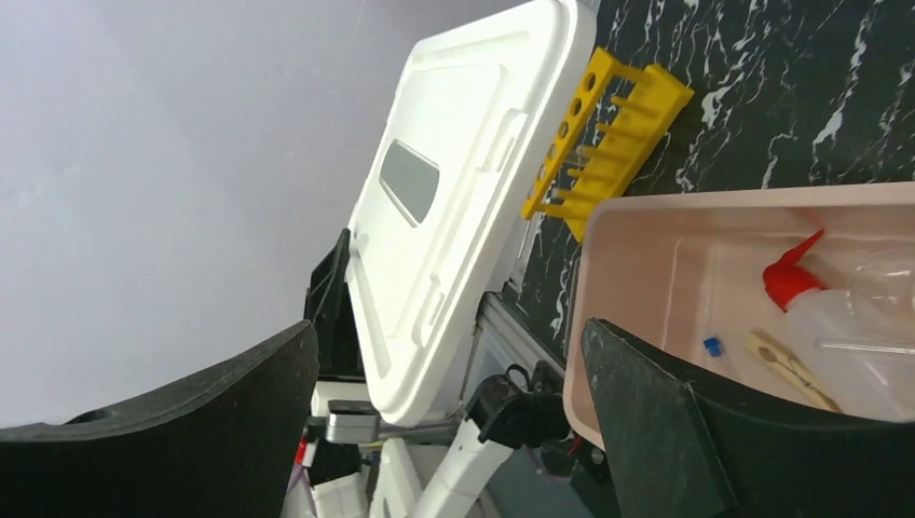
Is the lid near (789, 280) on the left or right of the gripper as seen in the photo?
My answer: right.
